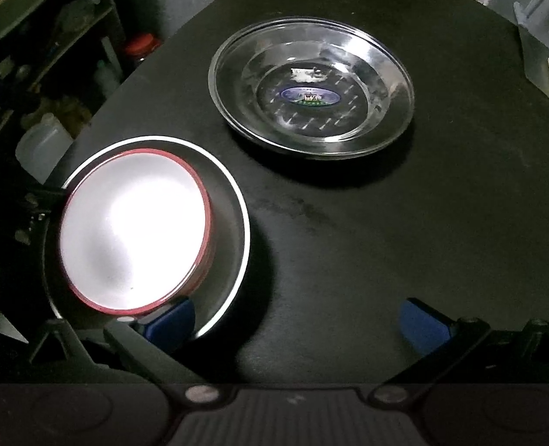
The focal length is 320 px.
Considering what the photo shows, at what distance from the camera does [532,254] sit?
0.22 meters

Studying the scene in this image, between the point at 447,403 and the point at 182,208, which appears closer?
the point at 447,403

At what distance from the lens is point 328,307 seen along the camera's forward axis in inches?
7.81

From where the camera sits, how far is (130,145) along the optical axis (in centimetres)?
15.4

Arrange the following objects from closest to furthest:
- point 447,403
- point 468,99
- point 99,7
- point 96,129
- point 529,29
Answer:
point 447,403
point 96,129
point 468,99
point 529,29
point 99,7

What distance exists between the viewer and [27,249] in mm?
191

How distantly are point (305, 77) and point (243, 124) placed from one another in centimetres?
9.2

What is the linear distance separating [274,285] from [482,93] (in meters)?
0.31

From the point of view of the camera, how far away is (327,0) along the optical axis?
32.0 cm

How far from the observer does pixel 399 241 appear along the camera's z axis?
0.22 meters

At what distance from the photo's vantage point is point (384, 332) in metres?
0.20

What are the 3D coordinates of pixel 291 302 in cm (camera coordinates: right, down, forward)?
(1.1, 5.0, 19.8)

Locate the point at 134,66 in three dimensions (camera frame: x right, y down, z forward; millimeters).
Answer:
(-554, -603, 1066)

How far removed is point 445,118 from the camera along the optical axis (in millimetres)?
264

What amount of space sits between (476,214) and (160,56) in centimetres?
32.2

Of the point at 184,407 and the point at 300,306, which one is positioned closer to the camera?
the point at 184,407

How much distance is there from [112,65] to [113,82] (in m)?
0.07

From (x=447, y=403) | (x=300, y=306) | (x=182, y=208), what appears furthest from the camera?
(x=300, y=306)

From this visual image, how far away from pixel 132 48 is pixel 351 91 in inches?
43.49

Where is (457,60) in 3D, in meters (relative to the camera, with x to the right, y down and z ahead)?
(0.213, -0.195, 0.302)

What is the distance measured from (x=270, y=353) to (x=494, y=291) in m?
0.18

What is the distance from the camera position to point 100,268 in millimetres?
137

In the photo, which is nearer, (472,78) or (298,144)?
(298,144)
